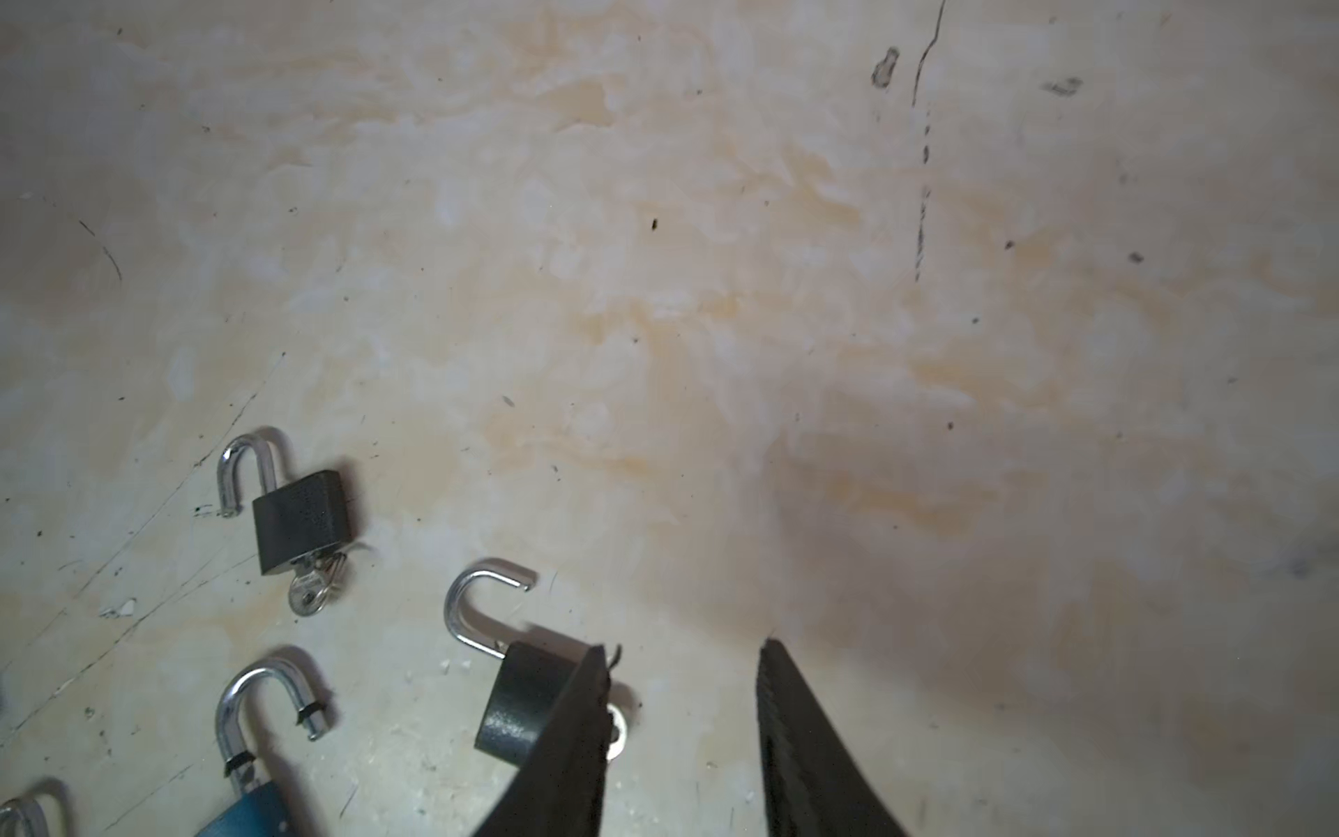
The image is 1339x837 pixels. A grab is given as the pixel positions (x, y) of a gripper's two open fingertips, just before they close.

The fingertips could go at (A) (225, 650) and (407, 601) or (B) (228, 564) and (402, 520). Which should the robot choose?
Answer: B

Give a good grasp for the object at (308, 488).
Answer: [[252, 573], [379, 520]]

